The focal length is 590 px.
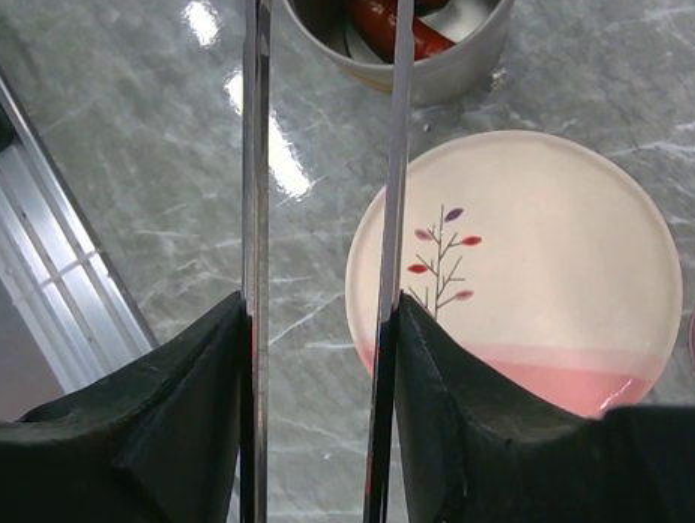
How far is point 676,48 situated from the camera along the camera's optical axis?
35.1 centimetres

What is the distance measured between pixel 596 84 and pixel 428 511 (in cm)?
34.6

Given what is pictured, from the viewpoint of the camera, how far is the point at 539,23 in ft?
1.195

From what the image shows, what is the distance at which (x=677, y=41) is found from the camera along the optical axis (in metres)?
0.351

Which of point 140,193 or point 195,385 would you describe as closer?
point 195,385

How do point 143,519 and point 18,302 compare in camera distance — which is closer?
point 143,519

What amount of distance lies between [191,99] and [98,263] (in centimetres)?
14.6

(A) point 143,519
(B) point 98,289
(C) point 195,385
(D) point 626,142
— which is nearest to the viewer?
(A) point 143,519

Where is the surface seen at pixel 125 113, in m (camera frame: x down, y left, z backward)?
(-0.110, 0.165, -0.430)

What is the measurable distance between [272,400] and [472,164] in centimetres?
22.3

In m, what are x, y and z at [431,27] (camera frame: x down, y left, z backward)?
(-0.152, -0.055, -0.377)

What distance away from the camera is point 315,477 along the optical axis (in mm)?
445

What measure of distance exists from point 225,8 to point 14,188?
222mm

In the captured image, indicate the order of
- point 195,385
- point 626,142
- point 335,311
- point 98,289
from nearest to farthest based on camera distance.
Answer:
point 195,385 → point 626,142 → point 335,311 → point 98,289

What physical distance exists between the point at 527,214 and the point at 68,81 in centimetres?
34.8

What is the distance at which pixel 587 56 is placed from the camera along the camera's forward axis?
0.362 metres

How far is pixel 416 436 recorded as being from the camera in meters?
0.097

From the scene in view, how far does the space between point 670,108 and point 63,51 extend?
1.390 ft

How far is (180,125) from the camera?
42.3 centimetres

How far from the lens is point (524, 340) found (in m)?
0.390

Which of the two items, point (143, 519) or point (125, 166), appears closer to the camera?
point (143, 519)

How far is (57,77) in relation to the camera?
0.437m

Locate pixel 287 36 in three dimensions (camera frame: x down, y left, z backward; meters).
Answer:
(-0.154, 0.041, -0.397)
